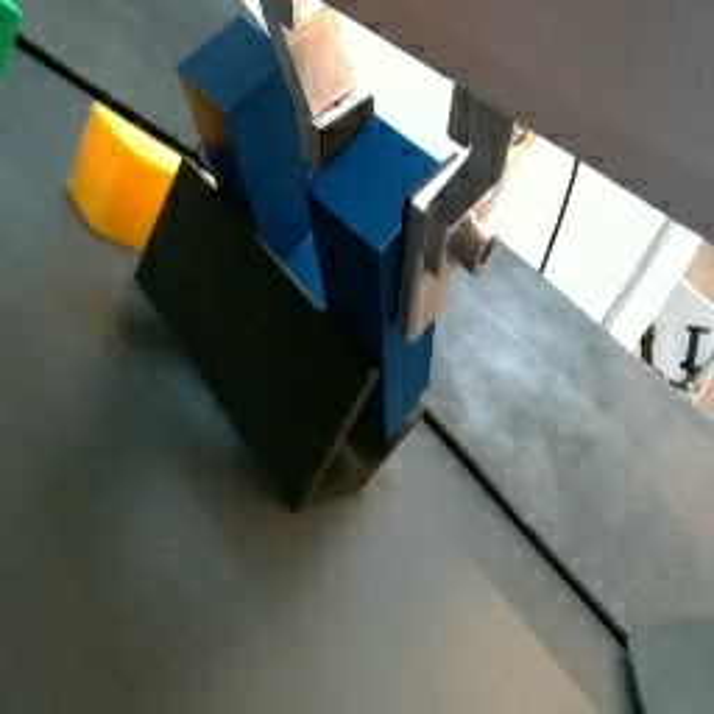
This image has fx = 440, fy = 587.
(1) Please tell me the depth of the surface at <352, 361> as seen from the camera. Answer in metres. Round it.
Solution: The camera is 0.15 metres from the surface at <352, 361>.
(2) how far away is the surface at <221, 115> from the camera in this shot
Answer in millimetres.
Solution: I'd estimate 146 millimetres.
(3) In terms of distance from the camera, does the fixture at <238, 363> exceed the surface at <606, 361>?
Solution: no
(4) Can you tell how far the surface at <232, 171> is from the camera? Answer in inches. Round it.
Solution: I'd say 7 inches.
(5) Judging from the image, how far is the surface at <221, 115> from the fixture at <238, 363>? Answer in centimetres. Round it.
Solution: Around 7 centimetres, point to point.
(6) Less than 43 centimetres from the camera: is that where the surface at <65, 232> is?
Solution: yes
